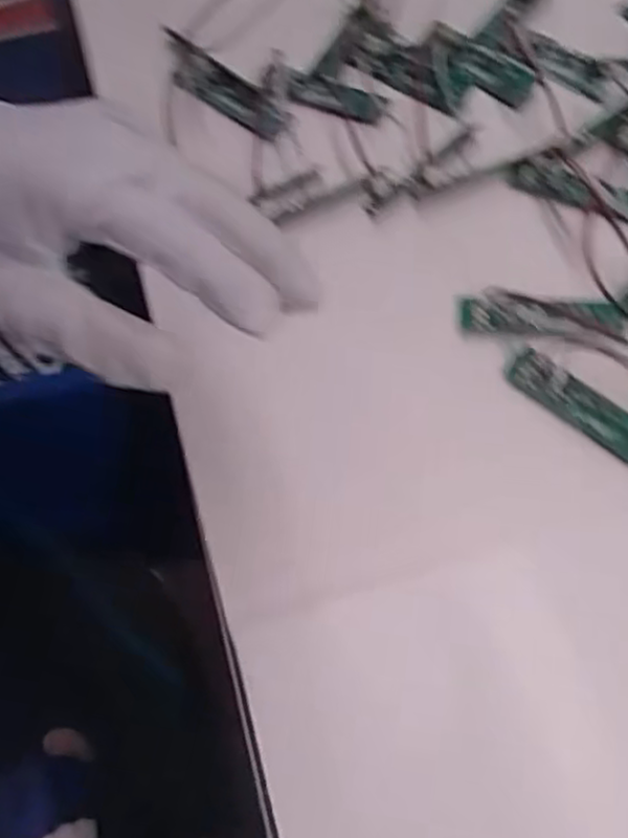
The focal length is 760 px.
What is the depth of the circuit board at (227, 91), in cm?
44.7
